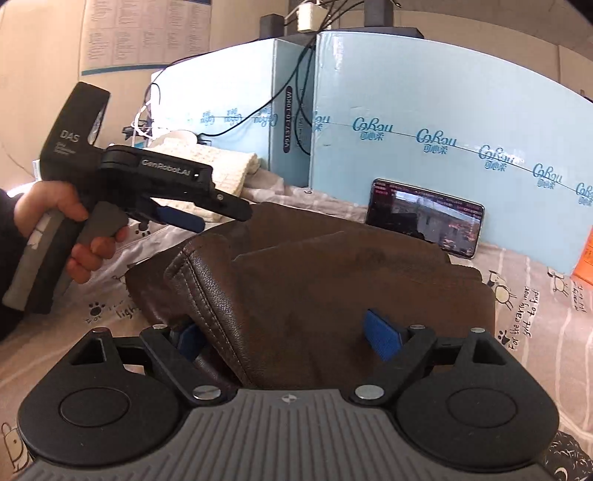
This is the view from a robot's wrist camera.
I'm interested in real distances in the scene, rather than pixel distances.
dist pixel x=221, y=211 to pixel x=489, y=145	321 millimetres.
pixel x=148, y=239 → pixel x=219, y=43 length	2575 millimetres.
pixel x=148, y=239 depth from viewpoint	301 millimetres.
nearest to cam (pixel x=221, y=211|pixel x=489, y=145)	Pixel x=221, y=211.
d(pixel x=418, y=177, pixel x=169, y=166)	294 millimetres.
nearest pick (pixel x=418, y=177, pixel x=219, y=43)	Pixel x=418, y=177.
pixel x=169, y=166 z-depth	157 millimetres.
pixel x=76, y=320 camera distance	169 millimetres.
